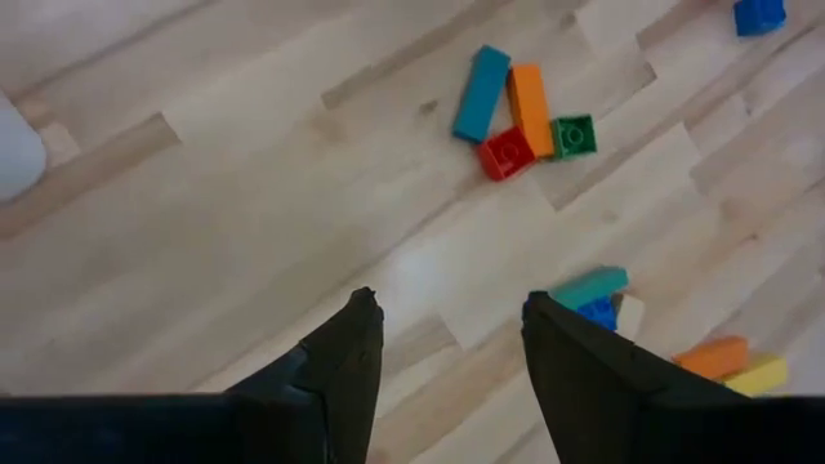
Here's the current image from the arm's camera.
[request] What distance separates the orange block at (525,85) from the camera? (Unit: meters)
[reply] 0.325 m
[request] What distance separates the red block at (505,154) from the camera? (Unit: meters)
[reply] 0.321 m
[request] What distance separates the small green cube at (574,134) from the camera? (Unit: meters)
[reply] 0.333 m
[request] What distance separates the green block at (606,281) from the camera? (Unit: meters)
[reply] 0.330 m
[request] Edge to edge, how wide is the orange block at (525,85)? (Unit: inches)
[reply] 1.1 in
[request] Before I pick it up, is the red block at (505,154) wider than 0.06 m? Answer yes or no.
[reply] no
